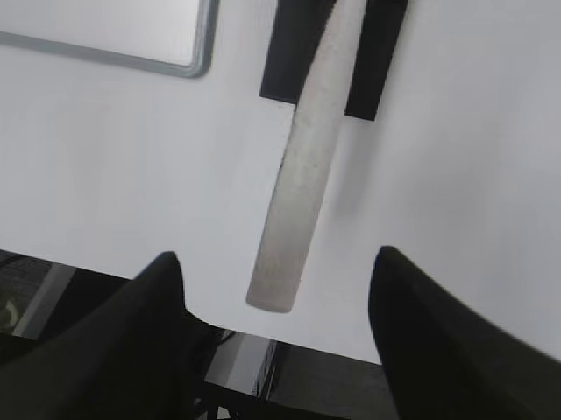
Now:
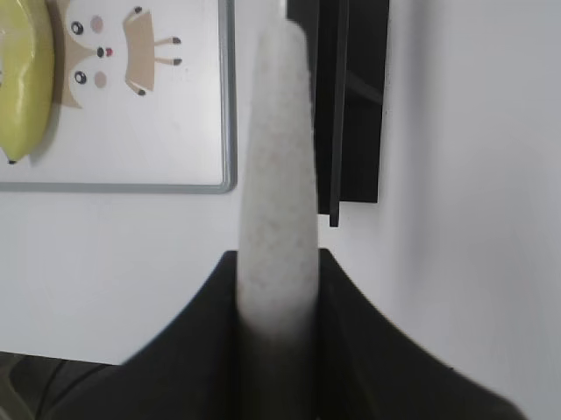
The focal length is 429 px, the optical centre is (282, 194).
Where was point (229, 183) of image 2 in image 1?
[200, 67]
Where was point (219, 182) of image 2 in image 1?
[188, 63]
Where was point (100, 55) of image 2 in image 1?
out of view
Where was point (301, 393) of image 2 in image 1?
moved
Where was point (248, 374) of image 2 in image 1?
moved
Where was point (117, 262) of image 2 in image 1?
[49, 144]
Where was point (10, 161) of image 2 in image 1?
out of view
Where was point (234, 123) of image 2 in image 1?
out of view
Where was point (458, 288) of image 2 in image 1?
[443, 229]
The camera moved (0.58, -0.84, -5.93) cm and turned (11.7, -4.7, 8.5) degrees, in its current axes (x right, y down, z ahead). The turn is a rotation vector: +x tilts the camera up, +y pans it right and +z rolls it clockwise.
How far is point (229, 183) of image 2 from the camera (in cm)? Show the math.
Match in image 1: (200, 67)
Lens distortion: small
With the camera's turn undone = (200, 67) rotated by (-11.7, 4.7, -8.5) degrees = (228, 169)
Disparity in y = 169 - 183 = -14 px
Pixels from centre = 169 - 194 = -25 px
Depth = (focal length · move down - pixels from centre · move ahead) / disparity = (429 · (-0.84) - (-25) · (-5.93)) / (-14) = (-360.36 - 148.25) / (-14) = -508.61 / (-14) = 36.3 cm
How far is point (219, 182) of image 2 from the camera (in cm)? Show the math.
Match in image 1: (188, 63)
Lens distortion: small
With the camera's turn undone = (188, 63) rotated by (-11.7, 4.7, -8.5) degrees = (216, 167)
Disparity in y = 167 - 182 = -15 px
Pixels from centre = 167 - 194 = -27 px
Depth = (focal length · move down - pixels from centre · move ahead) / disparity = (429 · (-0.84) - (-27) · (-5.93)) / (-15) = (-360.36 - 160.11) / (-15) = -520.47 / (-15) = 34.7 cm
